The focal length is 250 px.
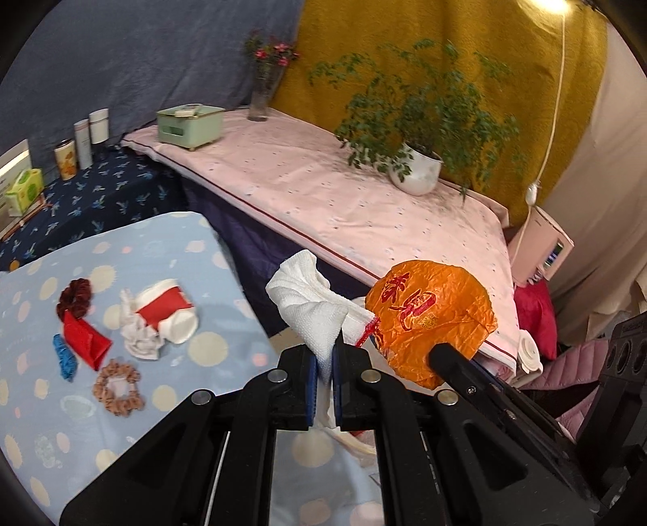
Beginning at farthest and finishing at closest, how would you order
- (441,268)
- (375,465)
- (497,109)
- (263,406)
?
(497,109)
(375,465)
(441,268)
(263,406)

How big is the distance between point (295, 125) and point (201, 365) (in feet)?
3.418

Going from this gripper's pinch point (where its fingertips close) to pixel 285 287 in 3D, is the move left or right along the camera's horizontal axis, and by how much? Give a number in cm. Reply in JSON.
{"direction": "left", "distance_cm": 2.1}

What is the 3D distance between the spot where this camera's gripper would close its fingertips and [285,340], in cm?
47.2

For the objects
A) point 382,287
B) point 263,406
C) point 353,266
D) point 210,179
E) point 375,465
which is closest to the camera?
point 263,406

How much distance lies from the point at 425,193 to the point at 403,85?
35.9cm

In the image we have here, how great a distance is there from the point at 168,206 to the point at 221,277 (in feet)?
1.854

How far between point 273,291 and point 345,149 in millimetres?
876

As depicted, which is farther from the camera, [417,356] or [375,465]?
[375,465]

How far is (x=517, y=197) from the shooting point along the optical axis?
0.681 m

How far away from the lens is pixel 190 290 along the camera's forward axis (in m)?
0.339

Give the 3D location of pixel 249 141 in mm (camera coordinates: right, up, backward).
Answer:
(-249, 401, -731)

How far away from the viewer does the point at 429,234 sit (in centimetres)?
56.8

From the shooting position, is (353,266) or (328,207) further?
(328,207)

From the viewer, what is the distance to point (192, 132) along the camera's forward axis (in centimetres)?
54.7

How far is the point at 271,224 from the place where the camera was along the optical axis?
0.476m

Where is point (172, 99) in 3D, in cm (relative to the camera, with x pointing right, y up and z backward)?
(-63.8, 68.2, -72.7)

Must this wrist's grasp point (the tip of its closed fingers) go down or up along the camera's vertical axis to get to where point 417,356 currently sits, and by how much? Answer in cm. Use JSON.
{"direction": "down", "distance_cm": 2.7}

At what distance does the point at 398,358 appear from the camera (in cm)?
15.6

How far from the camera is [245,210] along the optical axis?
19.34 inches

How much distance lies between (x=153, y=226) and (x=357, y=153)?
0.552 meters

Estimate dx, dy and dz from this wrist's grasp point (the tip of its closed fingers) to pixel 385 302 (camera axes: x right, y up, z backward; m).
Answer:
(0.049, 0.004, -0.061)

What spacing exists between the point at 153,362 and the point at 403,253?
1.531ft

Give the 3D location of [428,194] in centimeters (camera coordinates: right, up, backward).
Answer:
(34.9, 23.0, -76.4)

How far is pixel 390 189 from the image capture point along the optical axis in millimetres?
700

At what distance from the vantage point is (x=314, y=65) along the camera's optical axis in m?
0.826

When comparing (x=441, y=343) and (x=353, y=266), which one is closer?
(x=441, y=343)
